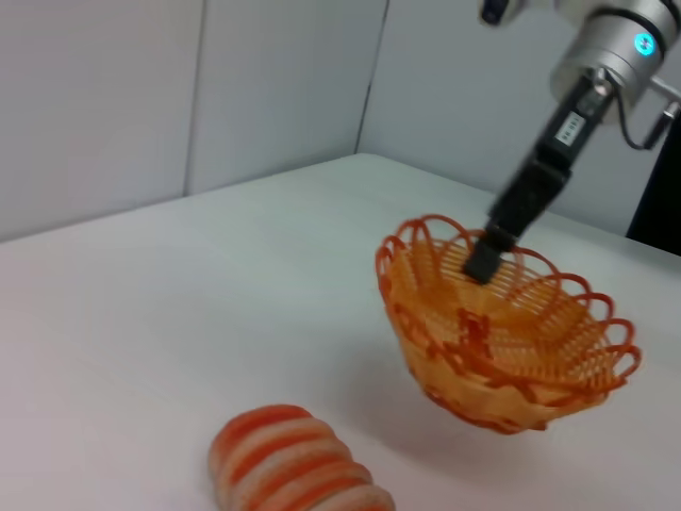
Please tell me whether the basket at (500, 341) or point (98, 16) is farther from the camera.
point (98, 16)

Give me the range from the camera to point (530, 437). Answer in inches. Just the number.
15.0

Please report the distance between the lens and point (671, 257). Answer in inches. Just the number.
30.7

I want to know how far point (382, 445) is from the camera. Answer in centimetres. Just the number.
34.7

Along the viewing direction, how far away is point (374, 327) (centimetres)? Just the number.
46.4

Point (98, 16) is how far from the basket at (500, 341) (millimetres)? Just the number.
352

